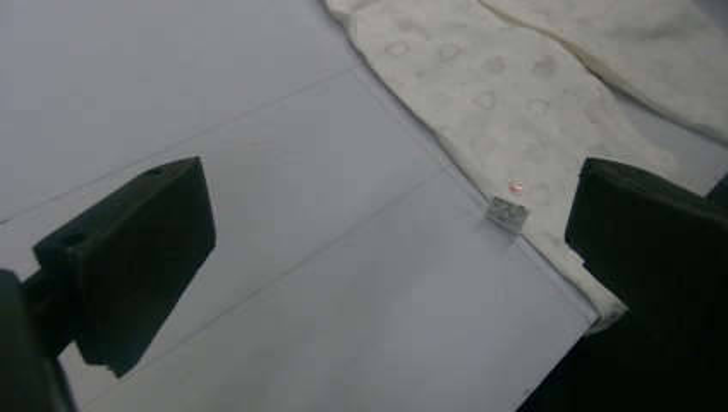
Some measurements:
Prompt: Which one is farther, camera-wise: the romper leg at (507, 110) or the small tag at (507, 212)?
Response: the romper leg

Prompt: How far is pixel (521, 84) beyond pixel (565, 290) as seen from the camera? Use cm. Round it.
Response: 6 centimetres

Prompt: Estimate the camera's range to pixel (48, 62). Use cm. Round it.
Response: 21 centimetres

Prompt: Tell me if pixel (119, 230) is nearer to the camera than 9.1 centimetres.
Response: yep

Prompt: For my depth test, please say which of pixel (576, 169) and pixel (385, 234) is the farther object.
Response: pixel (576, 169)

Prompt: How far are the small tag at (507, 212) and the romper leg at (507, 110) from each other? Use cm. Round it.
Response: 8 centimetres

